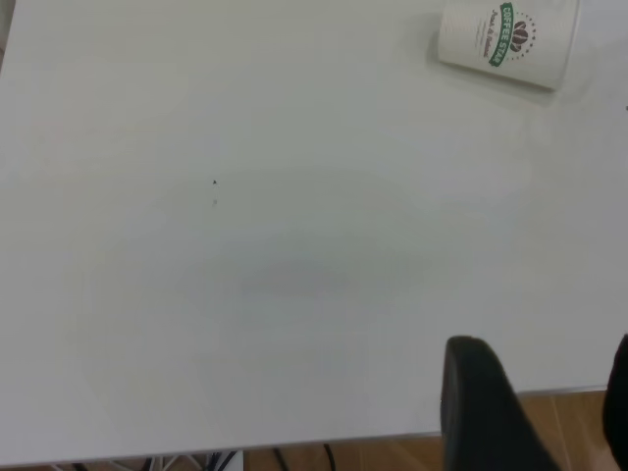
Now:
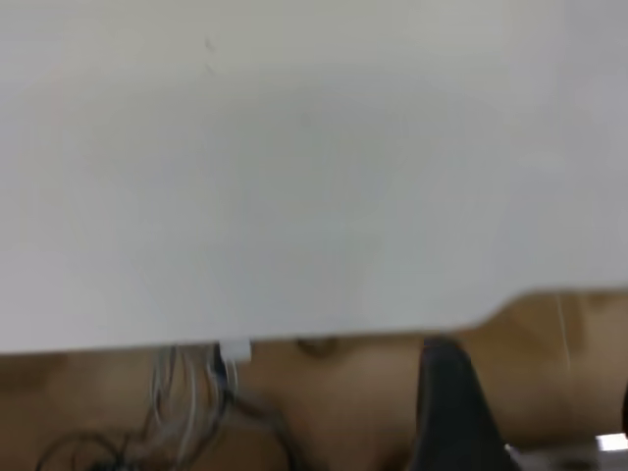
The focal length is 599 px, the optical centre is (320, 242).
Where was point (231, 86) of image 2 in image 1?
[229, 209]
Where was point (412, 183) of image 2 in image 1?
[398, 292]
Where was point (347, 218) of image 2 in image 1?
[338, 325]
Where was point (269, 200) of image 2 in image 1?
[263, 309]
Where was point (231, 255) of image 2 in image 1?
[225, 363]
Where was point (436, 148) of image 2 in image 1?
[418, 260]
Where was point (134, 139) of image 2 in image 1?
[138, 256]
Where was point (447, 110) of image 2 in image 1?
[427, 226]
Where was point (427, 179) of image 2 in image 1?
[412, 287]
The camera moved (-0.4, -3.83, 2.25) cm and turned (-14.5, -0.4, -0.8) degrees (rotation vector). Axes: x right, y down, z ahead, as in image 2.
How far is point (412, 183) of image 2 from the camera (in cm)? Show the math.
Match in image 1: (398, 292)
Lens distortion: small
With the camera's turn undone = (398, 292) rotated by (14.5, 0.4, 0.8) degrees = (404, 140)
Disparity in y = 140 − 183 = -43 px
Pixels from centre = 140 − 242 = -102 px
Depth = (focal length × move down − pixels from centre × move ahead) ÷ disparity = (599 × (-3.83) − (-102) × 2.25) ÷ (-43) = (-2294.17 − (-229.5)) ÷ (-43) = -2064.67 ÷ (-43) = 48.0 cm
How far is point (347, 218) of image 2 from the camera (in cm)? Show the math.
Match in image 1: (338, 325)
Lens distortion: small
With the camera's turn undone = (338, 325) rotated by (14.5, 0.4, 0.8) degrees = (342, 173)
Disparity in y = 173 − 218 = -45 px
Pixels from centre = 173 − 242 = -69 px
Depth = (focal length × move down − pixels from centre × move ahead) ÷ disparity = (599 × (-3.83) − (-69) × 2.25) ÷ (-45) = (-2294.17 − (-155.25)) ÷ (-45) = -2138.92 ÷ (-45) = 47.5 cm
